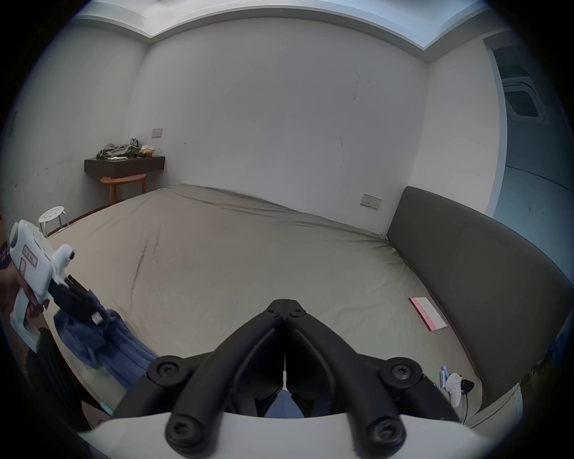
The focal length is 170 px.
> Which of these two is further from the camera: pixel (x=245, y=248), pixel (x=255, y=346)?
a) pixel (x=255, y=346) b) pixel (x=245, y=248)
b
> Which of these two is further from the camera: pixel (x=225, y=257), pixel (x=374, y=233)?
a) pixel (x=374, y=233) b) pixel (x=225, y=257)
a
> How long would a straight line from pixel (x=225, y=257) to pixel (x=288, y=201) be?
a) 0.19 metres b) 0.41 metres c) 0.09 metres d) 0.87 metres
d
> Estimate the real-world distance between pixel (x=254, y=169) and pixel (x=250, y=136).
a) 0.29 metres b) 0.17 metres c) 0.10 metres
a
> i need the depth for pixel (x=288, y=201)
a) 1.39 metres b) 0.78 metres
a
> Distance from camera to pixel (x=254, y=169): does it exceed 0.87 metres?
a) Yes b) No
a
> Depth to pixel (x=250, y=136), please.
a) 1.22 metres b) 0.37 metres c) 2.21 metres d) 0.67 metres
a
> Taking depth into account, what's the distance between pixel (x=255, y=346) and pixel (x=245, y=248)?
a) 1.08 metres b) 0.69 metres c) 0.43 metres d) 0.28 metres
b
